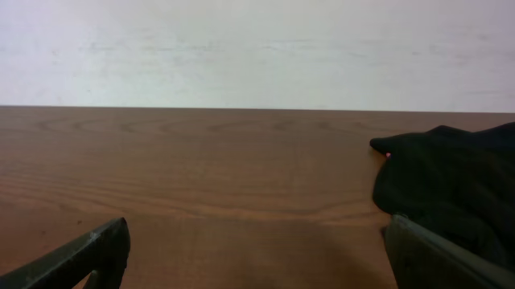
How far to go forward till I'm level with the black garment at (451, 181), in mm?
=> About 226 mm.
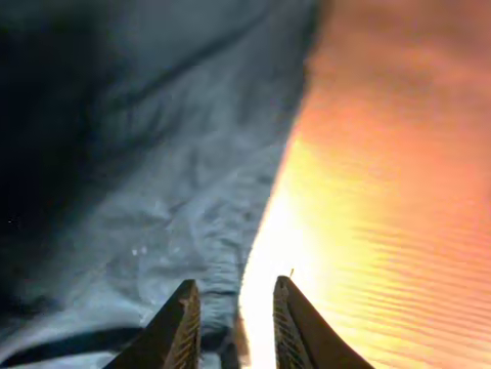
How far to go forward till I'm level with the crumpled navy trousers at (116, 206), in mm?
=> About 107 mm.
